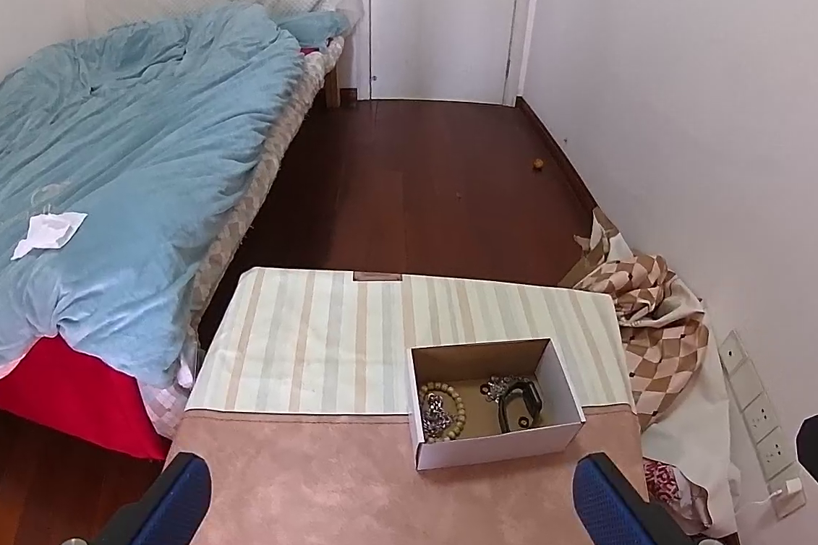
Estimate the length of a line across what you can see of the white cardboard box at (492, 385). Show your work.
Actual span ≈ 13.9 cm
Endpoints: (487, 342), (502, 460)
Span in the image = sqrt((502 - 487)^2 + (460 - 342)^2) = 119 px
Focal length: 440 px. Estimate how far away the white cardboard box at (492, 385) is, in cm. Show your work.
Depth = focal length * actual span / span in the image = 440 * 13.9 / 119 = 51.4 cm
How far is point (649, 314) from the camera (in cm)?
93.5
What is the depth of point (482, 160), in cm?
188.9
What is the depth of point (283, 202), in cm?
161.9
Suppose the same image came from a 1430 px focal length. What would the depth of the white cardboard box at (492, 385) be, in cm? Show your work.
Depth = focal length * actual span / span in the image = 1430 * 13.9 / 119 = 167.0 cm
